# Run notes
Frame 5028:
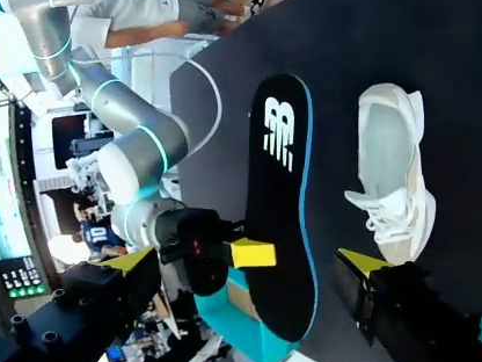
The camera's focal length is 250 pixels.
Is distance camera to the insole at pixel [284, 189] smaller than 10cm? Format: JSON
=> {"estimate": false}
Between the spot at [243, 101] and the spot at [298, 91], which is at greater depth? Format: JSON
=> {"estimate": "spot at [243, 101]"}
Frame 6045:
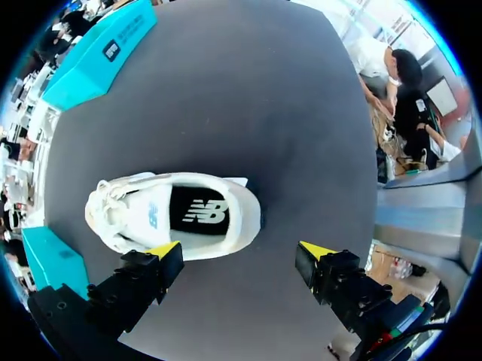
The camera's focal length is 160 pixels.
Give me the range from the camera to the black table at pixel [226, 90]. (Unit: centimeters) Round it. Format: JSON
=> {"estimate_cm": 25}
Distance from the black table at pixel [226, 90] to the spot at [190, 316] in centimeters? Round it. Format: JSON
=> {"estimate_cm": 42}
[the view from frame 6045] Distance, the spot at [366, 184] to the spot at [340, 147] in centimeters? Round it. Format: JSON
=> {"estimate_cm": 9}
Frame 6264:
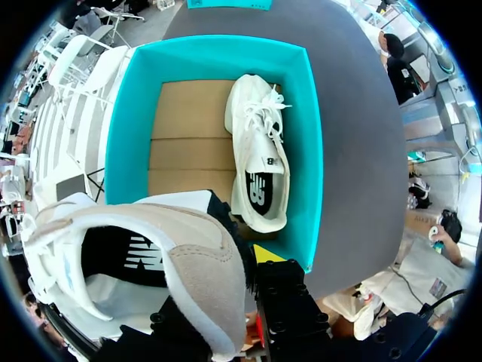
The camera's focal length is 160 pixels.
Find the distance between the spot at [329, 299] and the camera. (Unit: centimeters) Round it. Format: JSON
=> {"estimate_cm": 101}
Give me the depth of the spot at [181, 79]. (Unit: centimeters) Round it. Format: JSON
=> {"estimate_cm": 29}
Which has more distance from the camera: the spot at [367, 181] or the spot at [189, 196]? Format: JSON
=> {"estimate": "spot at [367, 181]"}
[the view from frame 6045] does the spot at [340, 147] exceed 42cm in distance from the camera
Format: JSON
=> {"estimate": false}
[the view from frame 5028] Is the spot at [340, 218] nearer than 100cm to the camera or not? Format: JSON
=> {"estimate": true}
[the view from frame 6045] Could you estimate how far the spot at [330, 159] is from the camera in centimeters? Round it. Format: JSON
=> {"estimate_cm": 24}
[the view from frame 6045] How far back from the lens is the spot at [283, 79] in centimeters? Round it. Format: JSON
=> {"estimate_cm": 25}
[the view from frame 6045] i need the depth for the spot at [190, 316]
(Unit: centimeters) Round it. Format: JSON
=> {"estimate_cm": 21}
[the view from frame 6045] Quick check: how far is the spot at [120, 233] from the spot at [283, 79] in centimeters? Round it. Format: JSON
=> {"estimate_cm": 37}
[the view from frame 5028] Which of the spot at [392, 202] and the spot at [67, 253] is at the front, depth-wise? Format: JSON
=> {"estimate": "spot at [392, 202]"}
